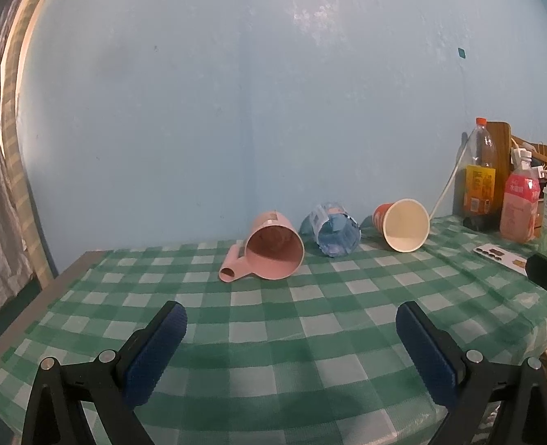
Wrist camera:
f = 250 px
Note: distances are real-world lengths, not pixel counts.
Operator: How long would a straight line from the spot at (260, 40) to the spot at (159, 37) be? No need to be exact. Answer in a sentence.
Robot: The spot at (260, 40) and the spot at (159, 37) sit about 20 centimeters from each other.
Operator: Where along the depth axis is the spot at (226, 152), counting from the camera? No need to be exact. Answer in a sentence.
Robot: The distance between the camera and the spot at (226, 152) comes out to 44 centimeters.
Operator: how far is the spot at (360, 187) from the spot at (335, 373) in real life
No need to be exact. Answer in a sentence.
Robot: Measured in 3D, the distance from the spot at (335, 373) to the spot at (360, 187) is 40 centimeters.
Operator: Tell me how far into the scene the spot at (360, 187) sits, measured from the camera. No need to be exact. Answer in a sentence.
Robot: In camera coordinates, the spot at (360, 187) has a depth of 49 centimeters.
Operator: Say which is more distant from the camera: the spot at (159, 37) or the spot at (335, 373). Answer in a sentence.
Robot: When the spot at (159, 37) and the spot at (335, 373) are compared by camera distance, the farther is the spot at (159, 37).
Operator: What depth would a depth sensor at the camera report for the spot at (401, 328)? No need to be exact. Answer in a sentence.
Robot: The spot at (401, 328) has a depth from the camera of 9 centimeters.
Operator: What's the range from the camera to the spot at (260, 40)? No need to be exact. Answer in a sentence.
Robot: The image puts the spot at (260, 40) at a depth of 39 centimeters.
